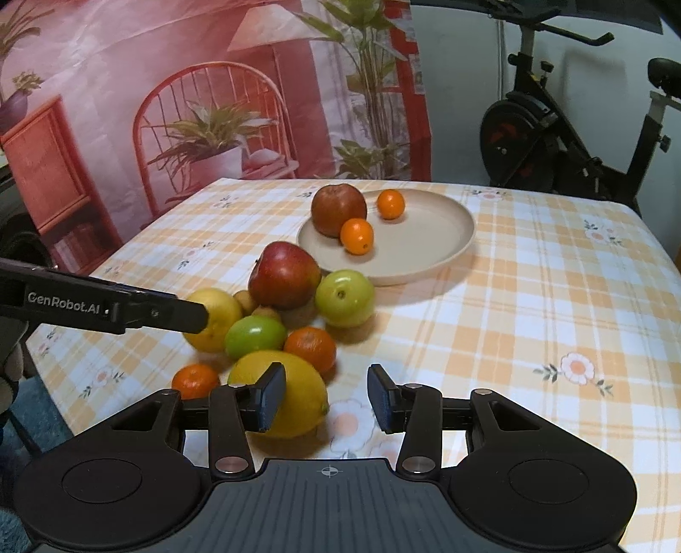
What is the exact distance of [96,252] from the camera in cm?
67.7

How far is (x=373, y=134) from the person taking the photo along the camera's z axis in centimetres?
89.3

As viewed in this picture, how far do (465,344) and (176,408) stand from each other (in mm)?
209

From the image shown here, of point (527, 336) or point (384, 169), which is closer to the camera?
point (527, 336)

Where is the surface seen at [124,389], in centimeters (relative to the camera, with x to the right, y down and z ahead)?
(-19.7, 8.9, 25.5)

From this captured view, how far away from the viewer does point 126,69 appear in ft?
1.599

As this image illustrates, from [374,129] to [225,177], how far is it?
479mm

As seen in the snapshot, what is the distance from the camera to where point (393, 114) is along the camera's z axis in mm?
878

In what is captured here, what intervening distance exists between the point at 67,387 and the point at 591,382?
0.508 meters

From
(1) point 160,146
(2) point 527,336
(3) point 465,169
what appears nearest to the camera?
(2) point 527,336

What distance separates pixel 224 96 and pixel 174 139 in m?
0.166

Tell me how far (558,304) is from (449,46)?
1447mm

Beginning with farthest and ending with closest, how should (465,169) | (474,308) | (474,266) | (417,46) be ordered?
(465,169)
(417,46)
(474,266)
(474,308)

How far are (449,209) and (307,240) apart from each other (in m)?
0.176

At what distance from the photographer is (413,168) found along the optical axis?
3.343 feet

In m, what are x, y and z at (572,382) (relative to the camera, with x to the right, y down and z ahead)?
(0.177, 0.061, 0.172)

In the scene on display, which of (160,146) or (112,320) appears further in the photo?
(160,146)

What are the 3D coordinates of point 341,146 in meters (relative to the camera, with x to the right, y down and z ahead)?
(0.043, -0.455, 0.877)

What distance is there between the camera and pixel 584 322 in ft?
0.675

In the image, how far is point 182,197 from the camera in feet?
2.445

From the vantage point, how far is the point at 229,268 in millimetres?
381

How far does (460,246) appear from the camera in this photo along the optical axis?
0.993 ft
